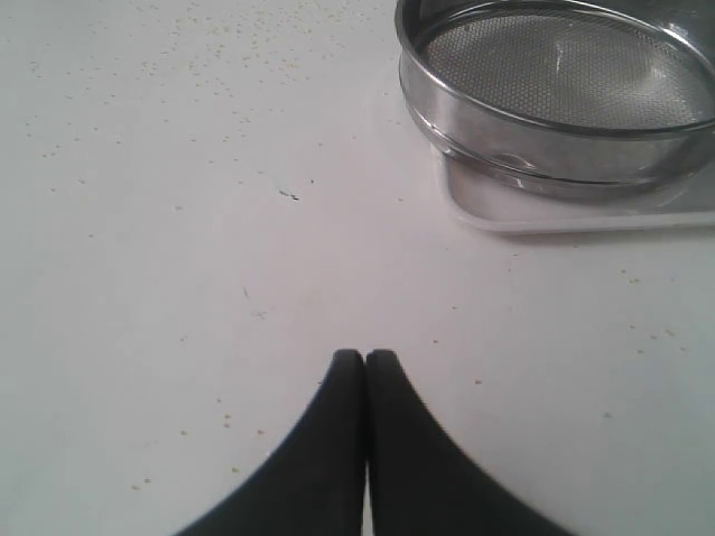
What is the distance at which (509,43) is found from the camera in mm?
376

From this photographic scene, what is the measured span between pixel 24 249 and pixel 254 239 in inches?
4.88

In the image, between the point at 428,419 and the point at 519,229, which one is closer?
the point at 428,419

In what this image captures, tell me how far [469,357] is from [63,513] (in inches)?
6.71

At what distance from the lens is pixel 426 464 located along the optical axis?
75 mm

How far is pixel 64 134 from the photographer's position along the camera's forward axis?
359 millimetres

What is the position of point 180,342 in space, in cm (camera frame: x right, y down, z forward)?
(-8.2, 3.4, 25.8)

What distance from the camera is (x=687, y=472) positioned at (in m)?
0.21

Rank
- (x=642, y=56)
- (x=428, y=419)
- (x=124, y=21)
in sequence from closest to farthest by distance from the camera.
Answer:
(x=428, y=419), (x=642, y=56), (x=124, y=21)

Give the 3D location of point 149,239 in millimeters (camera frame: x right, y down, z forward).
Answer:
(-113, -16, 299)

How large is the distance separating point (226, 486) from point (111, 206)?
18.0 centimetres

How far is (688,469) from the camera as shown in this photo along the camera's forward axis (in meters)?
0.21

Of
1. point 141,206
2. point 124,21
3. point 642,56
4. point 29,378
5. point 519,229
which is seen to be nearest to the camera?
point 29,378

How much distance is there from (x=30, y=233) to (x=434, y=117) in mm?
231

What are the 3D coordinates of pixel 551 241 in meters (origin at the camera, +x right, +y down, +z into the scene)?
(0.102, -0.014, 0.290)

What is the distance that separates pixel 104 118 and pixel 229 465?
0.26 m

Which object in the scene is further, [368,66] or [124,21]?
[124,21]

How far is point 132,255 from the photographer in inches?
11.53

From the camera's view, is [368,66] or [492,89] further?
[368,66]

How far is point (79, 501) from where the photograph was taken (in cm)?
21.3

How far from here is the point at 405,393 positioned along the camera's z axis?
3.80 inches

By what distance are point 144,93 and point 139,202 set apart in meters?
0.11

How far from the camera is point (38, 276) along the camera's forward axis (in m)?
0.29
